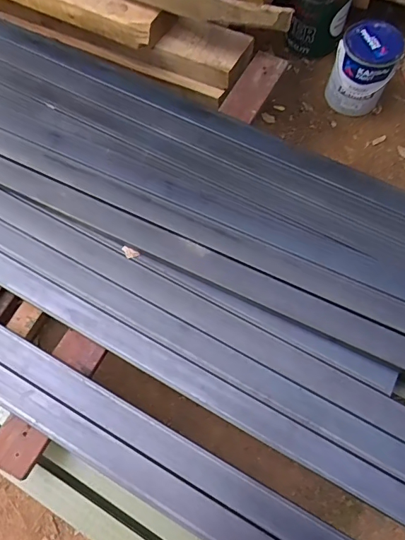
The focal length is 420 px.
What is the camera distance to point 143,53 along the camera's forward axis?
3.854 ft

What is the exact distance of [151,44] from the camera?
1.14 metres

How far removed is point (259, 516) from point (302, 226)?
54.0 centimetres

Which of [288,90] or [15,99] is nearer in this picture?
[15,99]

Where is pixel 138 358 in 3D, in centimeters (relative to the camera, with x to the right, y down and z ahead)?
(-12.0, 16.5, 78.1)

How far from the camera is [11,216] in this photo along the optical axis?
2.925 ft

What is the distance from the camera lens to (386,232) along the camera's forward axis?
33.59 inches

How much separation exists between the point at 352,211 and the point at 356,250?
3.55 inches

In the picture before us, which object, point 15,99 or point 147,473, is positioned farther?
point 15,99

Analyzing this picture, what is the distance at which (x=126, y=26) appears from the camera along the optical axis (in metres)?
1.11

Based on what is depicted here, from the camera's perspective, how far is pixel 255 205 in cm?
87.5

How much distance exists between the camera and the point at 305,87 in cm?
136.6

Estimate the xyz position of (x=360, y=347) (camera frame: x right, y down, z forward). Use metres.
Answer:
(0.284, 0.140, 0.749)

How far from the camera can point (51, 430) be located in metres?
0.73

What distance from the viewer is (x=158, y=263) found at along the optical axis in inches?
33.11

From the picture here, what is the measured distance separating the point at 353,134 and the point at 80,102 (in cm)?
79.3

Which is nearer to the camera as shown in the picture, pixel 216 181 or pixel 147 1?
pixel 216 181

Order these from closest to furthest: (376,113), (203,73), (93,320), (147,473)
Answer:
(147,473) → (93,320) → (203,73) → (376,113)

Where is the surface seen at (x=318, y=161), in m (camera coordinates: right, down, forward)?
(0.247, -0.232, 0.891)

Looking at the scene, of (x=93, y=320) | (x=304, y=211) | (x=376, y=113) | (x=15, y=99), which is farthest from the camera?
(x=376, y=113)

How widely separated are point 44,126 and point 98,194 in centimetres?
24.6

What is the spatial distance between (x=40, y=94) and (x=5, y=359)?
64.5cm

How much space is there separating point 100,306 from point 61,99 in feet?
1.78
